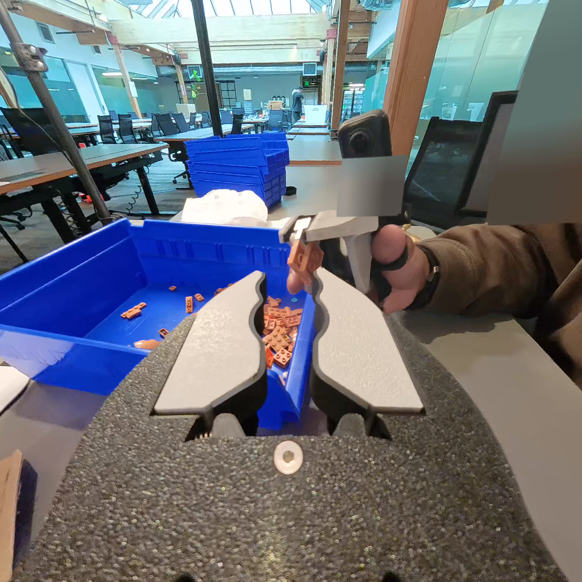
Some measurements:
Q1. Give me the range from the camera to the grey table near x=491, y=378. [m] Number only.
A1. 0.255

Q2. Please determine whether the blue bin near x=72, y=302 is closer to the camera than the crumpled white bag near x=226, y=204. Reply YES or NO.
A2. YES

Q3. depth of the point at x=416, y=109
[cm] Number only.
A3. 133.7

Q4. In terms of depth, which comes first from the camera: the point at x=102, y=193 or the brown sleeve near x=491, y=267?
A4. brown sleeve near x=491, y=267

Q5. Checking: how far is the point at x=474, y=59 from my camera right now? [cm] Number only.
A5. 271.8

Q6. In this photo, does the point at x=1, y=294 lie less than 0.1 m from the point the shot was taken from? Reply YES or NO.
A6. NO

